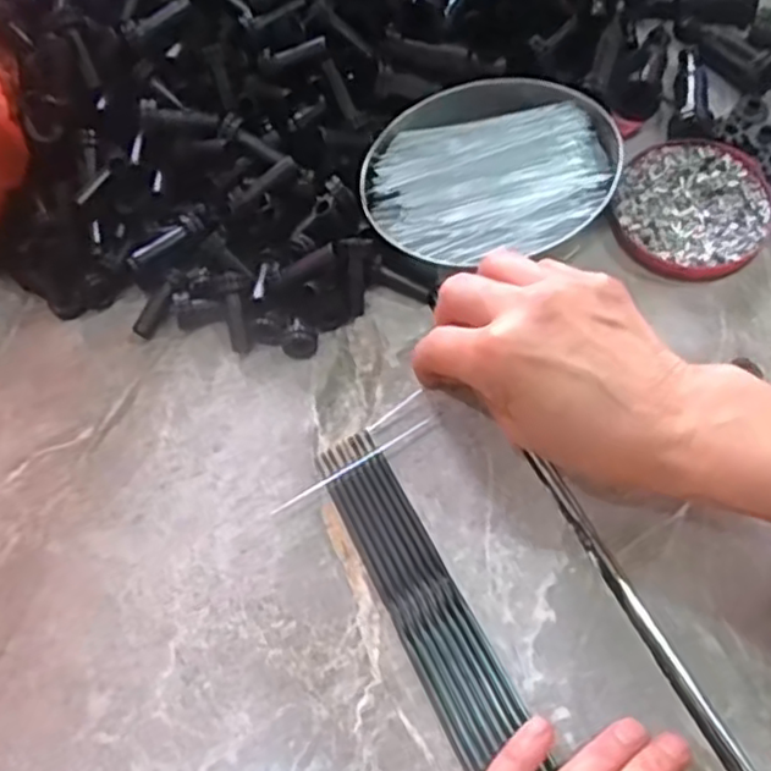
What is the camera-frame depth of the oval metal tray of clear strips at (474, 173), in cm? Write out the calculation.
Opposite edges: (360, 169), (620, 169)
True size across the view ≈ 13.9 cm
Apparent size = 620 − 360 = 260 px
Focal length ≈ 790 px
Distance from the camera = focal length × true size ÷ apparent size = 790 × 13.9 ÷ 260 = 42.2 cm
